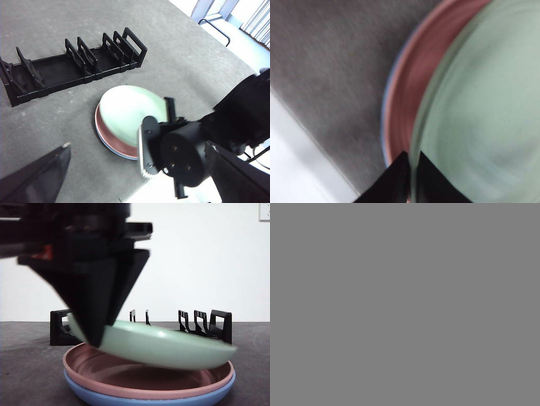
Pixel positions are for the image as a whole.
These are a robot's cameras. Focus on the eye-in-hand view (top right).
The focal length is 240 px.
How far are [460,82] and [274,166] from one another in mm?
140

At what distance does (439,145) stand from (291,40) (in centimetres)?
11.8

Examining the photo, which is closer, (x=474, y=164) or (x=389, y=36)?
(x=474, y=164)

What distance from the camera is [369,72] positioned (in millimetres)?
176

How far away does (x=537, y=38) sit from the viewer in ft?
0.437

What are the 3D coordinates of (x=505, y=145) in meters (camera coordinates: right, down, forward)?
(0.071, 0.031, 0.168)

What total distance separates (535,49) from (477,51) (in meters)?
0.041

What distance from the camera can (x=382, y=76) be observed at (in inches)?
7.02

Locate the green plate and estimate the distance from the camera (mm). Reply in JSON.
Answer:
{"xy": [501, 124], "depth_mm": 154}

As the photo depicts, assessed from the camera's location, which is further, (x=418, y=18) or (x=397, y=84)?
(x=418, y=18)

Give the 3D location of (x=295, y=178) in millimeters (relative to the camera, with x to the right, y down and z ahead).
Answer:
(-78, 56, 174)

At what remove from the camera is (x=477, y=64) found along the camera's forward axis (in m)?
0.125

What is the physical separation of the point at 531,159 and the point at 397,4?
0.159 metres

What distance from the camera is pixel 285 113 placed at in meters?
0.166

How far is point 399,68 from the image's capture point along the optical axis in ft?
0.504

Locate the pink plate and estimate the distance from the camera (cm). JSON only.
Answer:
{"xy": [411, 92], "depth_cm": 17.1}

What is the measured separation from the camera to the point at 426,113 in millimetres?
113

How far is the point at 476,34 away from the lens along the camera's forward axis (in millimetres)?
115
